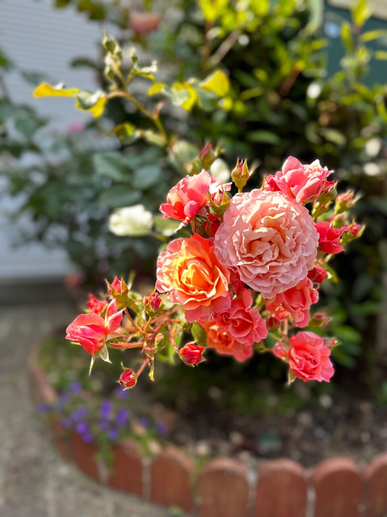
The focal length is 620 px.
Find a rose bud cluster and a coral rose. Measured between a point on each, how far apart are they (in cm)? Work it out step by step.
Rose bud cluster: at (234, 274), depth ≈ 49.0 cm
Coral rose: at (267, 241), depth ≈ 47.1 cm
Offset across the image ≈ 3.5 cm
Depth offset = 49.0 - 47.1 = 1.9 cm
Straight-line distance = √(offset across the image² + depth offset²) = √(3.5² + 1.9²) = 4.0 cm
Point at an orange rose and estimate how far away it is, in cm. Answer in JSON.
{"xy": [194, 278], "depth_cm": 47.0}
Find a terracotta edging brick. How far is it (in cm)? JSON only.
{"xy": [172, 479], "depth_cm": 114.8}
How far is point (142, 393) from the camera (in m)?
1.45
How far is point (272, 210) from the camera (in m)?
0.47
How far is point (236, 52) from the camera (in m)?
1.24
